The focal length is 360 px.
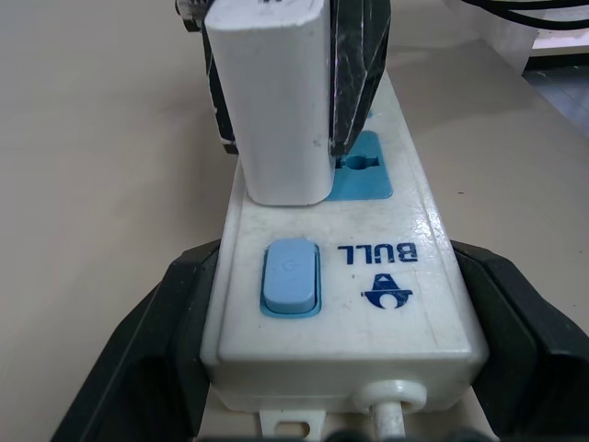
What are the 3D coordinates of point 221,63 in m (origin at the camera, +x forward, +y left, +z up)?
(0.070, 0.014, 0.031)

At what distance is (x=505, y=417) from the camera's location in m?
0.07

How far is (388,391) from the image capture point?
7.3 centimetres

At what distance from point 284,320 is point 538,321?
0.153 feet

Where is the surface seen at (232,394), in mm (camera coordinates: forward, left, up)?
(82, 14, -39)

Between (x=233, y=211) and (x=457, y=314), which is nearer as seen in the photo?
(x=457, y=314)

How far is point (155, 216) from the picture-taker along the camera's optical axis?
0.451ft

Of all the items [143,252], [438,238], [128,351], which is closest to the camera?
[128,351]

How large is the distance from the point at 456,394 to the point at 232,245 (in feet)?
0.20

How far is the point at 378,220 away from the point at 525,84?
16.5 centimetres

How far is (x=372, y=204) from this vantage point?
0.10 meters

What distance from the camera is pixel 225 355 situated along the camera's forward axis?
7.1 centimetres

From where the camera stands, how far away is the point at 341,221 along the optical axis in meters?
0.09

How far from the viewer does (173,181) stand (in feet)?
0.49

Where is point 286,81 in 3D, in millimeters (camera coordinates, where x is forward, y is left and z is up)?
(70, 1, 27)

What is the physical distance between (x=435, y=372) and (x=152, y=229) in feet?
0.34

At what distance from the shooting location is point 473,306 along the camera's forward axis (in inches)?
3.07

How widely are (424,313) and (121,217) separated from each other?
0.11 m

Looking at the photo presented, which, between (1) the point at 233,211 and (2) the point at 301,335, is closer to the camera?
(2) the point at 301,335

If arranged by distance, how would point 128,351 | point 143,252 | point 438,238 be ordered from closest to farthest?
point 128,351 → point 438,238 → point 143,252

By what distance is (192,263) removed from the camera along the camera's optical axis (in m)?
0.08

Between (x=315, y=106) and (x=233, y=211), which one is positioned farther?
(x=233, y=211)
